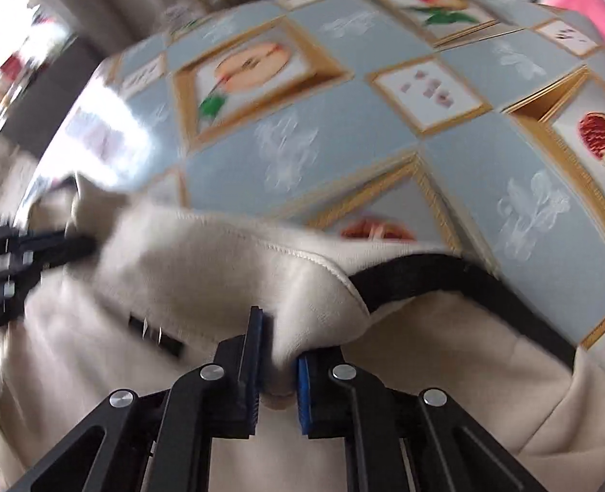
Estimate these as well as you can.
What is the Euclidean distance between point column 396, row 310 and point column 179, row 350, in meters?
0.108 m
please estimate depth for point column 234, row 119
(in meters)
0.197 m
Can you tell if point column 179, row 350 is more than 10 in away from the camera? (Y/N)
N
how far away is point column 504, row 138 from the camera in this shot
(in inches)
5.8 in
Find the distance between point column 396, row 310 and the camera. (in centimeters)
11.9 cm
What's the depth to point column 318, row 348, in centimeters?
9.3 cm
